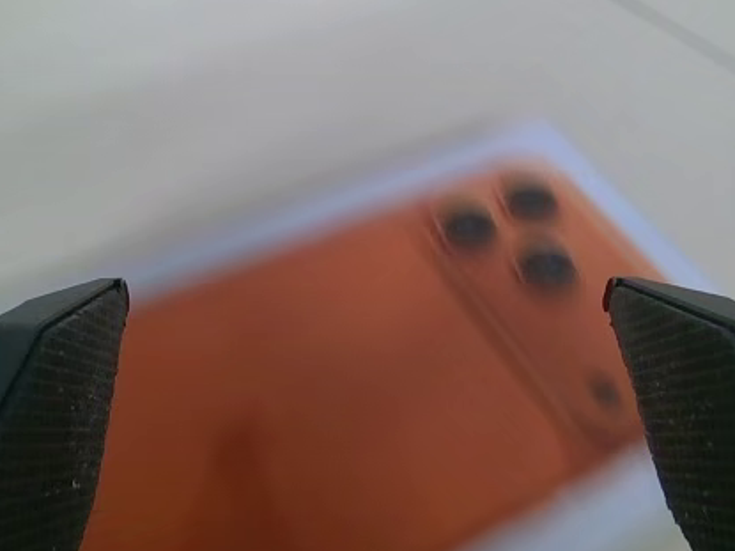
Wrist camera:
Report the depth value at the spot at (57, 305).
It's about 82 mm away.
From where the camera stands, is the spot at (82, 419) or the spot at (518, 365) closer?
the spot at (82, 419)
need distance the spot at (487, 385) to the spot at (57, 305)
Close to 99 mm.
